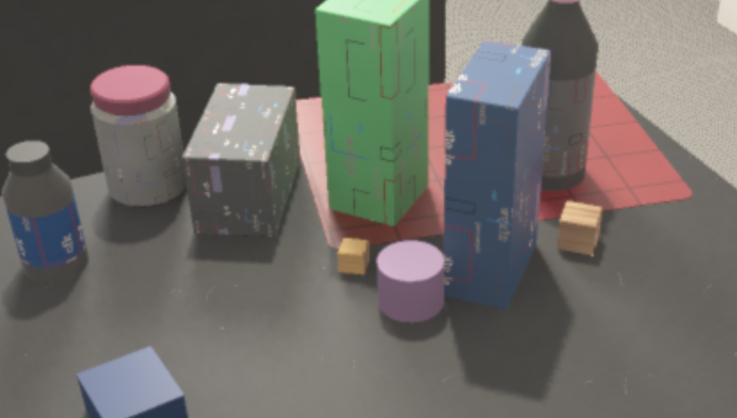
Q: In this picture, how far from the camera is the block at [134, 402]?
A: 73.9 centimeters.
Q: How much is the distance from pixel [71, 157] to the box at [375, 96]?
A: 60.8 centimeters.
Q: Say the depth of pixel [428, 209].
A: 97.1 centimeters.
Q: How far away from the viewer does the bottle at [565, 80] sit?
A: 92.7 centimeters.
Q: how about the box at [375, 96], is it farther than 200 centimeters from the camera
(yes/no)
A: No.
